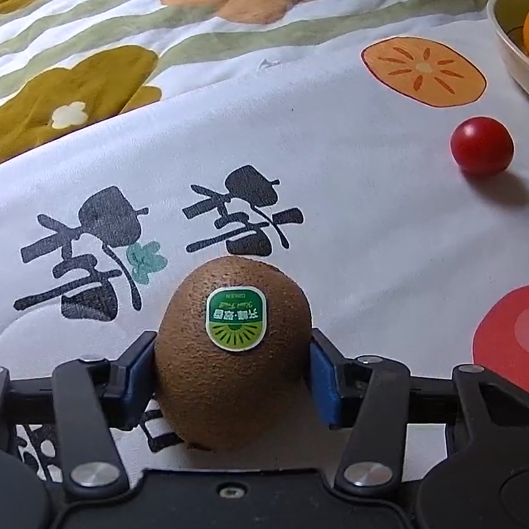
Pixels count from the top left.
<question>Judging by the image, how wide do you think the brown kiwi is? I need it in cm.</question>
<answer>4.4</answer>
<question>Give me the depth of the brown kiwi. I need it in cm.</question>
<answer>12.3</answer>
